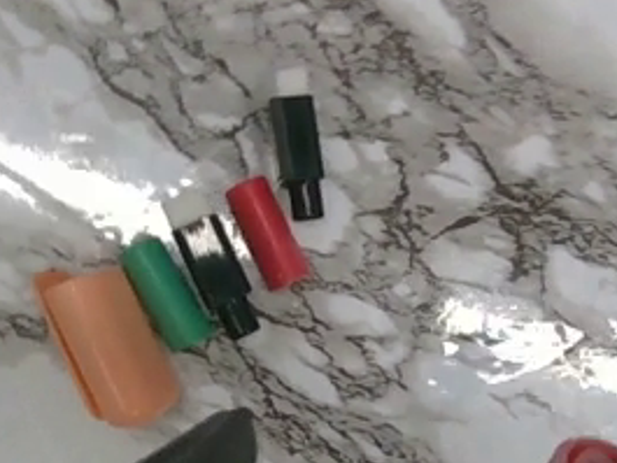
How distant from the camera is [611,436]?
0.27 m

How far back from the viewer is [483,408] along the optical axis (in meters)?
0.27

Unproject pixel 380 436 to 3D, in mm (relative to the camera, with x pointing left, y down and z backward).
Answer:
(-21, 60, -263)

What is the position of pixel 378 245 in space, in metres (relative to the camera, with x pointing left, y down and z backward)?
(-0.020, 0.004, -0.267)

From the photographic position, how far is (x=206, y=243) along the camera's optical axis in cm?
25.0

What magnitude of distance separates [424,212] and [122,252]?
84 mm

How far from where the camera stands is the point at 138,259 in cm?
24.9

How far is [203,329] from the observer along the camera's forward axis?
0.818ft

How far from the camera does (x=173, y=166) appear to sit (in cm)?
26.2

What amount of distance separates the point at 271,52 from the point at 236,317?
7.5 cm

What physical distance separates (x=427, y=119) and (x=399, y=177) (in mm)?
19

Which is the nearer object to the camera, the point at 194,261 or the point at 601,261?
the point at 194,261

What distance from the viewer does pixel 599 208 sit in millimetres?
275

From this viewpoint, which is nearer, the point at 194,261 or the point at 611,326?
the point at 194,261

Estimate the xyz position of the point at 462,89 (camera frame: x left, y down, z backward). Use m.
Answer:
(-0.046, -0.042, -0.273)

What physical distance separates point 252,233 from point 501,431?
0.09 m

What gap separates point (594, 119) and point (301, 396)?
0.404 ft

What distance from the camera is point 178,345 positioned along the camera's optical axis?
250 mm

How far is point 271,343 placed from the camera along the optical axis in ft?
0.86

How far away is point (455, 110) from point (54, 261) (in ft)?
0.39
